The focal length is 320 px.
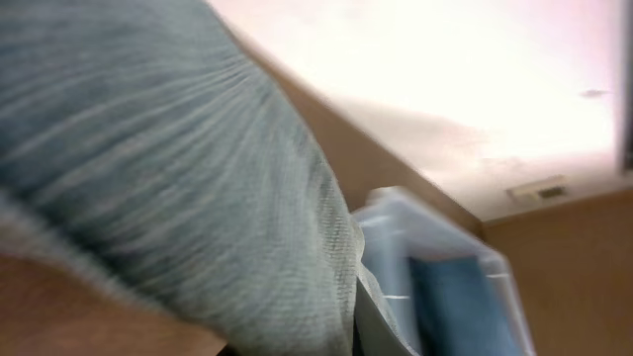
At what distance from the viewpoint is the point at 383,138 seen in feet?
2.08

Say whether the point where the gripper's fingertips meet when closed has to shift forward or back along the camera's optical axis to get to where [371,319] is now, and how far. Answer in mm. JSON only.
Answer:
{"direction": "back", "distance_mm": 29}

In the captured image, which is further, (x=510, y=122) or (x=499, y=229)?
(x=499, y=229)

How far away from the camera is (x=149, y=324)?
22.4cm

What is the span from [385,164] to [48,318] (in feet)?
1.75

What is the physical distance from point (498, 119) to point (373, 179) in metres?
0.27

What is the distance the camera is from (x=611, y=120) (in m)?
0.61

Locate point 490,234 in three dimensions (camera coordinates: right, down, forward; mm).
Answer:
(579, 186, 1071)

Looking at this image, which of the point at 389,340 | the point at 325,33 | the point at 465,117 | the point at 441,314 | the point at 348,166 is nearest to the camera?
the point at 389,340

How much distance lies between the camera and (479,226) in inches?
40.41

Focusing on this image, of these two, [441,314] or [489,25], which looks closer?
[441,314]

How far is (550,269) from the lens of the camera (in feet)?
3.03

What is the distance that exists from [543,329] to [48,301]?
112.3cm

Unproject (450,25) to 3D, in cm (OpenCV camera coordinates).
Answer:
(17.3, -20.1, 41.6)

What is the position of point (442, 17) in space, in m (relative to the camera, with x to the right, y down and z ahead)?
(0.159, -0.206, 0.405)

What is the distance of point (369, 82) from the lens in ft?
1.63

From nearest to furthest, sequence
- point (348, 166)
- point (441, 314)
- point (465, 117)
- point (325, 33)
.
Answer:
point (441, 314) < point (325, 33) < point (348, 166) < point (465, 117)

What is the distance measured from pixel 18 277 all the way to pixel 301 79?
392 millimetres

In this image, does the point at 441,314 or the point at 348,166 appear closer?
the point at 441,314

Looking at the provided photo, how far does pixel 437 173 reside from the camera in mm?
773

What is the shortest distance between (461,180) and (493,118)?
0.822 ft

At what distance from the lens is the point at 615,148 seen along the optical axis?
27.76 inches

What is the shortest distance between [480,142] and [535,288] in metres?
0.57

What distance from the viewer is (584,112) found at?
0.59 meters

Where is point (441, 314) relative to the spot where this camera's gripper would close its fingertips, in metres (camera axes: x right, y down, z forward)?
(0.146, 0.125, 0.278)

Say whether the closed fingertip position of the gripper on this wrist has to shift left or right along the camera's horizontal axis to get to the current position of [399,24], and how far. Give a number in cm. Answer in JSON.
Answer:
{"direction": "right", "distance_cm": 10.5}

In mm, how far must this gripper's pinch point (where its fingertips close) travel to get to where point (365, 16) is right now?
387
